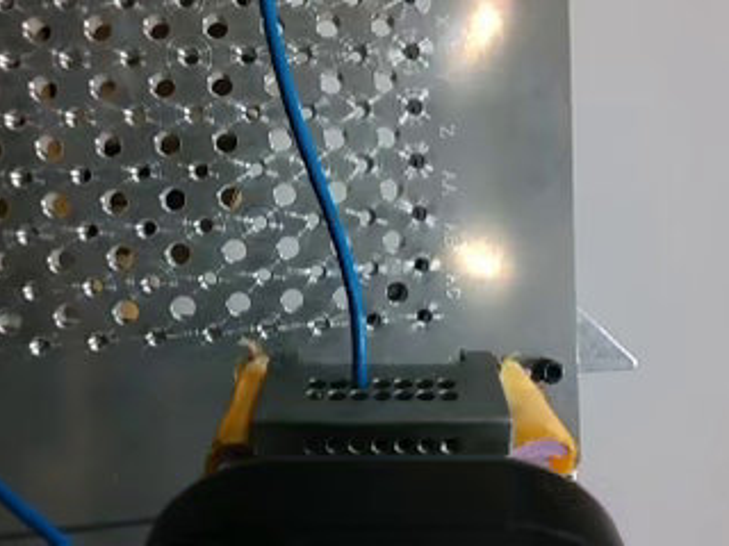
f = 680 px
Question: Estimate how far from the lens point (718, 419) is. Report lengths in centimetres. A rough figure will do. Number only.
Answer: 31

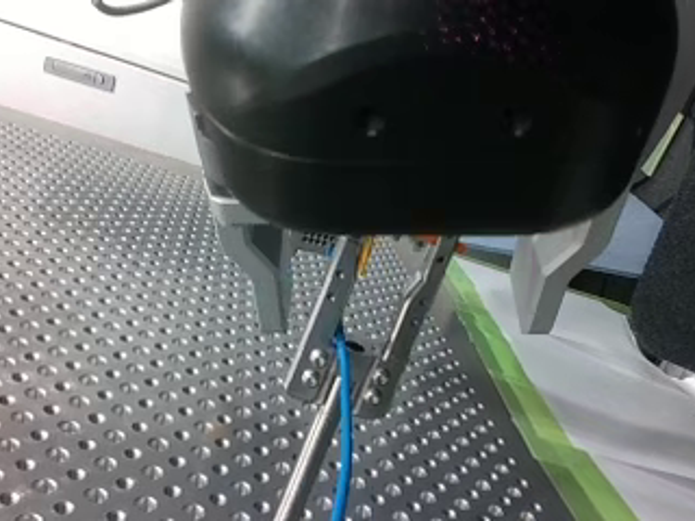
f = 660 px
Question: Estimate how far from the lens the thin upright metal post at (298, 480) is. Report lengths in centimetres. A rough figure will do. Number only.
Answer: 20

